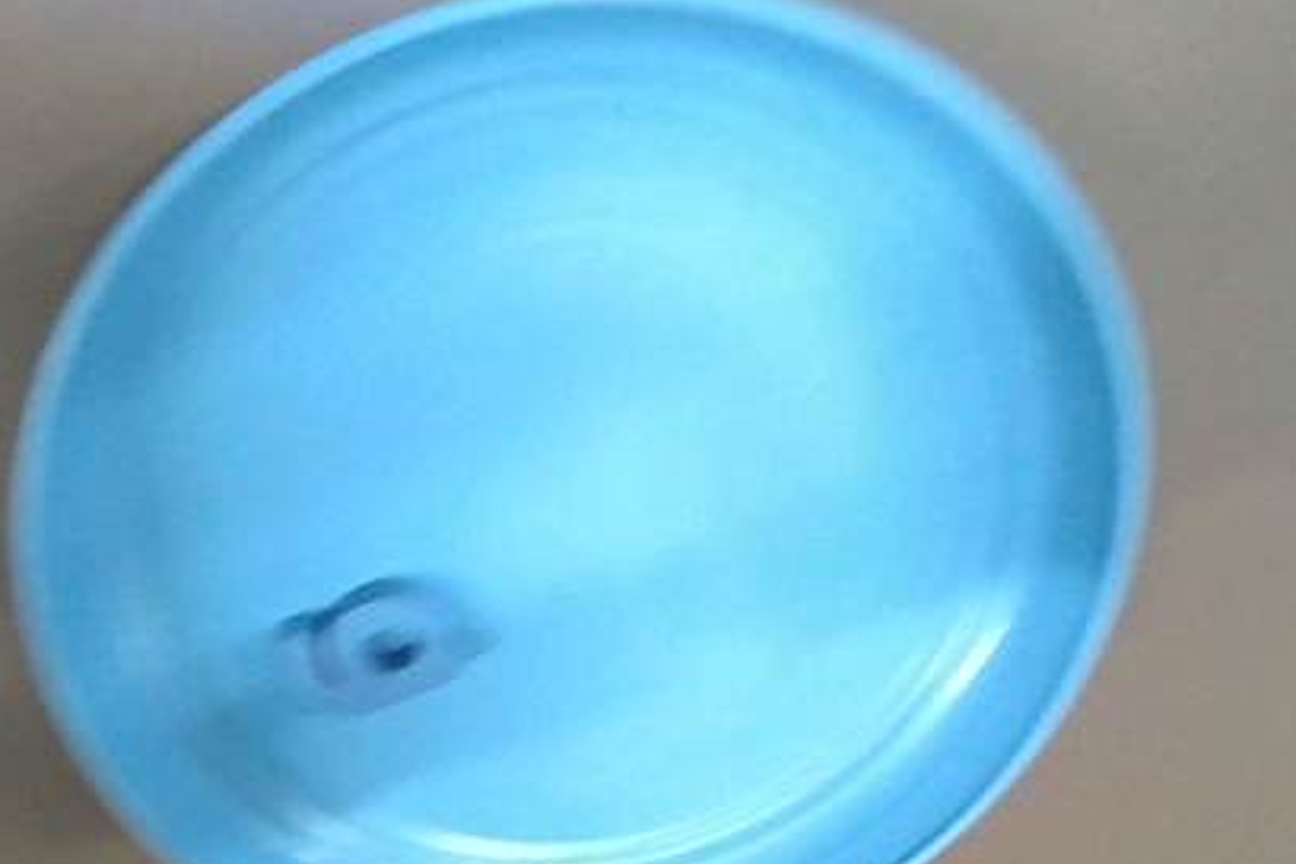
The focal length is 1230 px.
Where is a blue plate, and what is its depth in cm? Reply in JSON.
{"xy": [582, 474], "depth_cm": 23.1}
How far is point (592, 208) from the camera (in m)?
0.207
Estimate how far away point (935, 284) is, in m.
0.216
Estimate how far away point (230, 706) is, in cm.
24.2
